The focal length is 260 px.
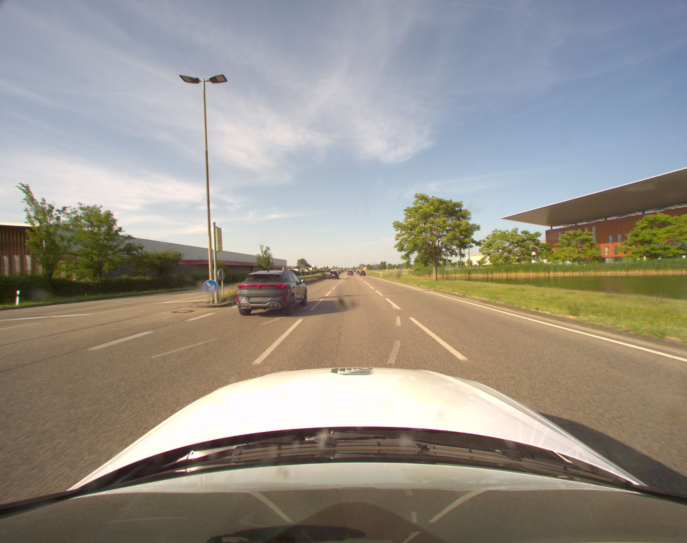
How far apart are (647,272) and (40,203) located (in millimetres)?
86220

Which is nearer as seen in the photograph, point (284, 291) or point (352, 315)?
point (284, 291)

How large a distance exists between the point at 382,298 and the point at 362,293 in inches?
136

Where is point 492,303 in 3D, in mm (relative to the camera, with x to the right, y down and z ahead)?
(6146, 1421, 10980)

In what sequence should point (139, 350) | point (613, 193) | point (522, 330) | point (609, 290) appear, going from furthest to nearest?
point (613, 193)
point (609, 290)
point (522, 330)
point (139, 350)

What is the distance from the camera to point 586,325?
6.55 m

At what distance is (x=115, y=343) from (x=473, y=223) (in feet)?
118

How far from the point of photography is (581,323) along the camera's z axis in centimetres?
671

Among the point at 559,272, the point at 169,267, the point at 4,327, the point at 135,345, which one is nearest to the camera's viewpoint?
the point at 135,345

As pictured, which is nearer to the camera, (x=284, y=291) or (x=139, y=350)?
(x=139, y=350)

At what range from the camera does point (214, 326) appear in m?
7.21

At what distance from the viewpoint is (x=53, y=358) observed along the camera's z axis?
15.2ft

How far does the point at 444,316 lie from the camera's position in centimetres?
849

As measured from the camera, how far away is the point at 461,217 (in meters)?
34.8

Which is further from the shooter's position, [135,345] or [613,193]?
[613,193]

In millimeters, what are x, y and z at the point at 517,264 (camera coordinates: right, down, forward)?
(35924, -1148, 54633)

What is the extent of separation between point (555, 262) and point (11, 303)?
86947 mm

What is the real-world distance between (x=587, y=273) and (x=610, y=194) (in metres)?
43.4

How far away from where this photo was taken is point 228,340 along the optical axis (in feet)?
19.0

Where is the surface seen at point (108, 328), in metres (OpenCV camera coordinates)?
(-6.61, 1.60, 7.10)

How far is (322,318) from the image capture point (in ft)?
27.6

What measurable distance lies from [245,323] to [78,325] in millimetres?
5165

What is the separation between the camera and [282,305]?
7.67 meters
